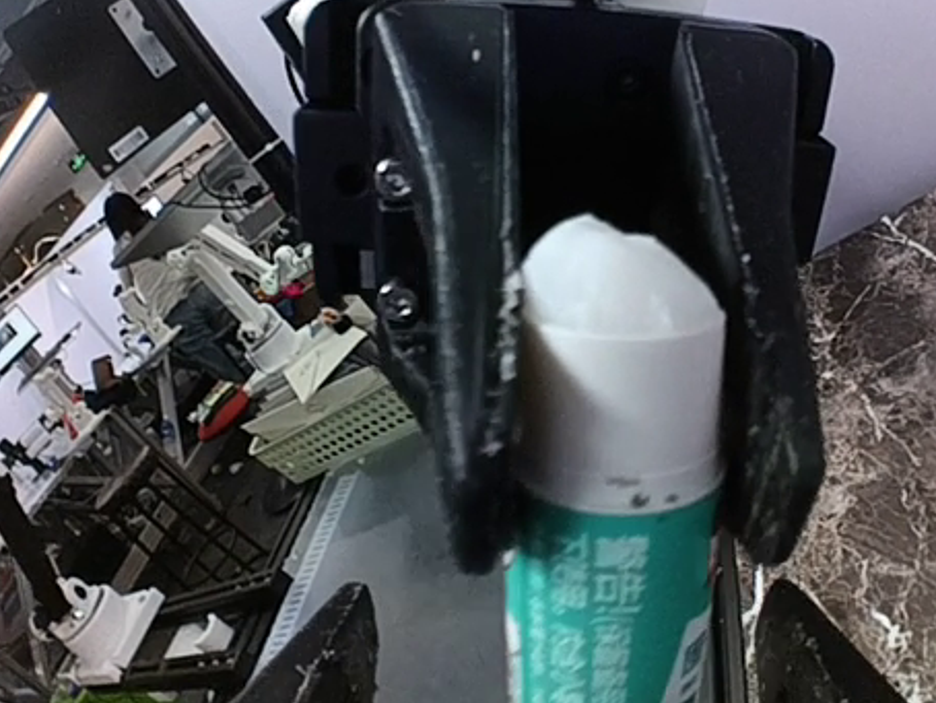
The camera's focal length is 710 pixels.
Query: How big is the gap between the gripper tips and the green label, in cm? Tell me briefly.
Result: I estimate 3.9 centimetres.
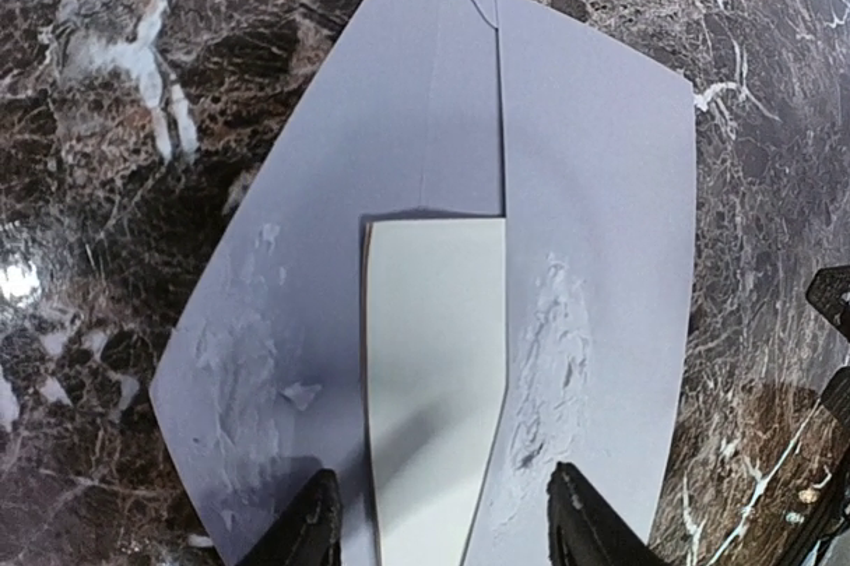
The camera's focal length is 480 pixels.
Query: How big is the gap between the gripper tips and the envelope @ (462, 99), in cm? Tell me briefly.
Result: I estimate 9.2 centimetres.
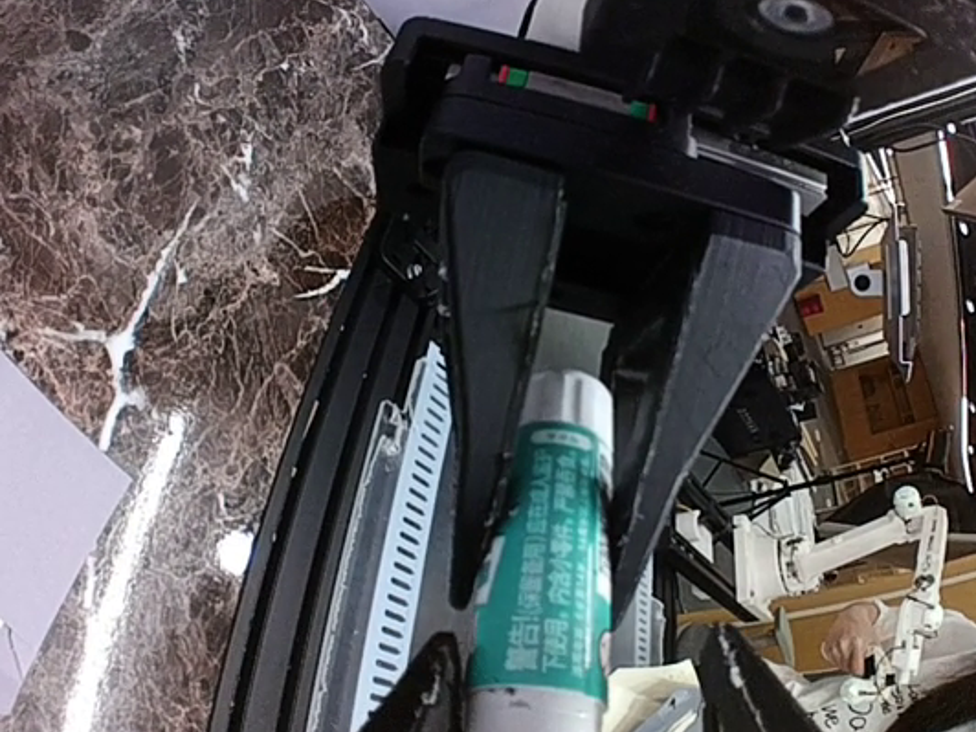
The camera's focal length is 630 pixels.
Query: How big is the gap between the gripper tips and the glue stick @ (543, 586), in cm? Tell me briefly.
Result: I estimate 1.5 centimetres.
